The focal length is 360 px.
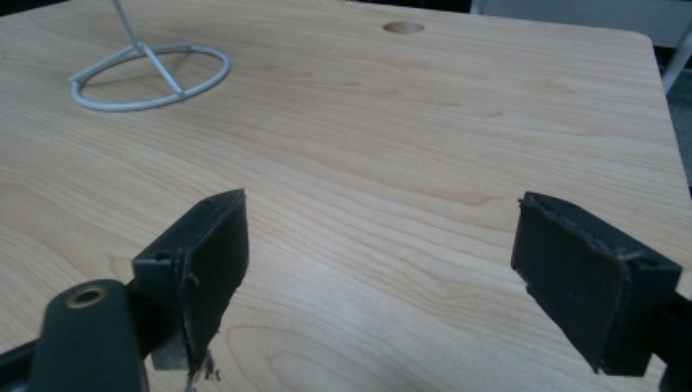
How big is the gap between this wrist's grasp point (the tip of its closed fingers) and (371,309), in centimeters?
5.3

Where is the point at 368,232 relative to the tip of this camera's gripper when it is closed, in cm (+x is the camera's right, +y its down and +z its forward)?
(0.3, 1.0, 6.7)

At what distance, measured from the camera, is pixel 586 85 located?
29.4 cm

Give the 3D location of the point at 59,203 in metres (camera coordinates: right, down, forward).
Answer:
(-0.165, 0.004, 0.203)

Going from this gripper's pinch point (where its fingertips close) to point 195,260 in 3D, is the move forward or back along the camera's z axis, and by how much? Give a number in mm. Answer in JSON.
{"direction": "back", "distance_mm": 44}

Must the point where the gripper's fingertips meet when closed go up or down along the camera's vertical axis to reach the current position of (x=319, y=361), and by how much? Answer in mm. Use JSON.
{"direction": "down", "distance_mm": 54}

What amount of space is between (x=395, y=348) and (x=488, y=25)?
416mm

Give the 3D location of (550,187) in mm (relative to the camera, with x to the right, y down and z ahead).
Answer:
(118, -5, 201)

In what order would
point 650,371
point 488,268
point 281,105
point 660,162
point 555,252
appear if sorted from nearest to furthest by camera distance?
1. point 555,252
2. point 650,371
3. point 488,268
4. point 660,162
5. point 281,105

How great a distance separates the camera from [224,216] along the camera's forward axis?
0.083m

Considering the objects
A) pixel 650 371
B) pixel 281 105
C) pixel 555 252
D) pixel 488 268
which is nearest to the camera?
pixel 555 252

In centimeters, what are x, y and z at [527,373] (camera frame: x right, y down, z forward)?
(6.6, 6.4, 12.7)

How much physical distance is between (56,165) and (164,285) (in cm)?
23.1

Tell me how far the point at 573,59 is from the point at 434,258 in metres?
0.292

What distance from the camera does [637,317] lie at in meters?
0.065

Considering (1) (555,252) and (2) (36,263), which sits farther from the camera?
(2) (36,263)

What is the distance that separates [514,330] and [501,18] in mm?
424

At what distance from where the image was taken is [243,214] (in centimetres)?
9.6

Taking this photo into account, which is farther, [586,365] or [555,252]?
[586,365]

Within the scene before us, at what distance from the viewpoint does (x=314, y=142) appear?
9.49 inches

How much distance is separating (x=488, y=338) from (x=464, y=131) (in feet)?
0.499

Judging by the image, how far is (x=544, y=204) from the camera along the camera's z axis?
0.089 metres

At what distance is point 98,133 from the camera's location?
260 mm

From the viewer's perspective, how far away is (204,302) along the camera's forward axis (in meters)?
0.073

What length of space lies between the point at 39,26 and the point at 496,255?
617 millimetres

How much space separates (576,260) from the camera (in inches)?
2.94
